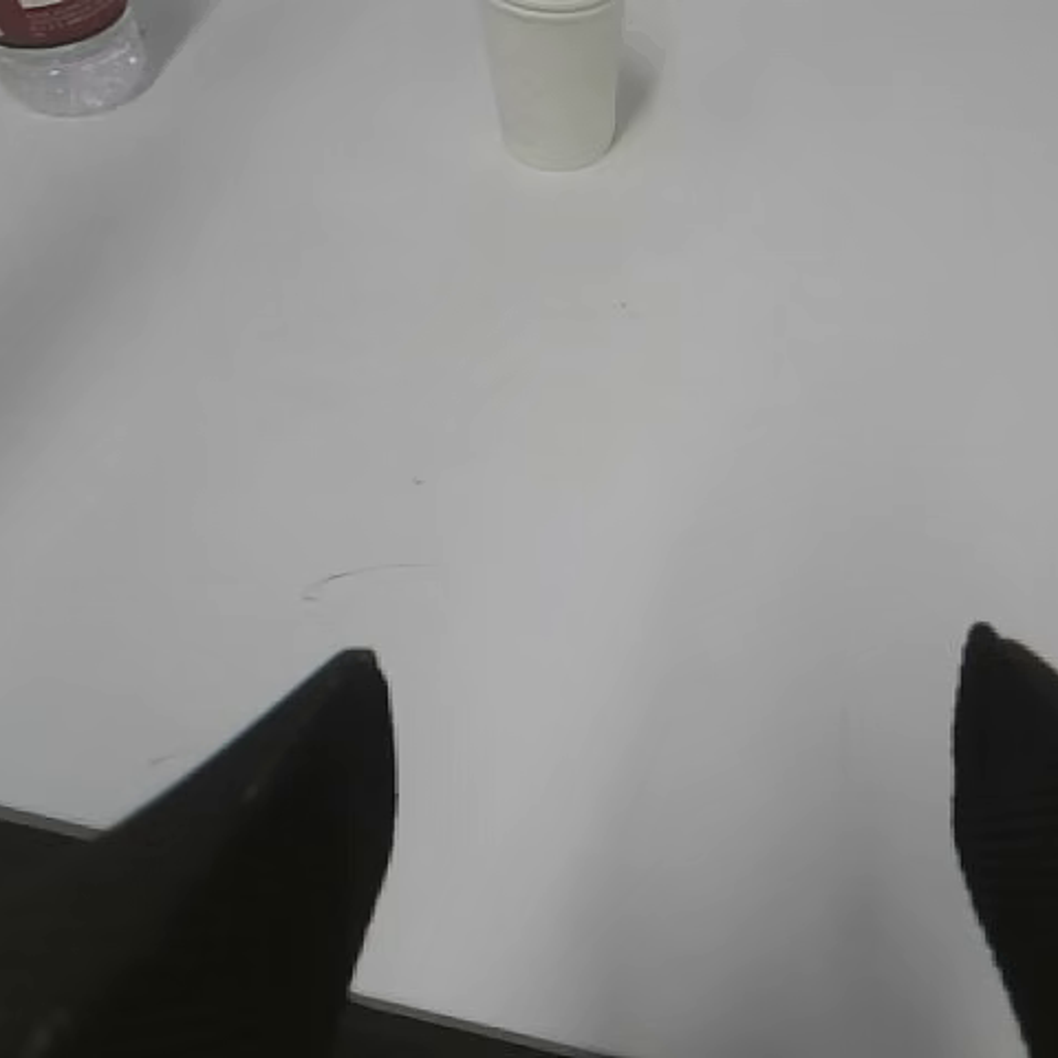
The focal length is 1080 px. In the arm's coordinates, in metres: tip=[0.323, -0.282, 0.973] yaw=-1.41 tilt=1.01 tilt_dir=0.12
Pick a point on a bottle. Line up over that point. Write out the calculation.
Bottle: pixel (556, 49)
Going straight down, the gripper lands at: (612, 1003)
Gap right in the picture ≈ -0.031 m
Gap up in the picture ≈ 0.344 m
Picture right, in the arm's axes = (cos(yaw), sin(yaw)) = (cos(-1.41), sin(-1.41)) = (0.160, -0.987)
Picture up, in the arm's axes = (-sin(yaw), cos(yaw)) = (0.987, 0.160)
Move = gap right × picture right + gap up × picture up = -0.031 × (0.160, -0.987) + 0.344 × (0.987, 0.160) = (0.335, 0.086) m
Goal = tip + move = (0.323, -0.282) + (0.335, 0.086) = (0.658, -0.196) m
Length of the move = √(0.335² + 0.086²) = 0.346 m
Lined up before moving (within 0.02 m)? 0.346 ≥ 0.02, so no
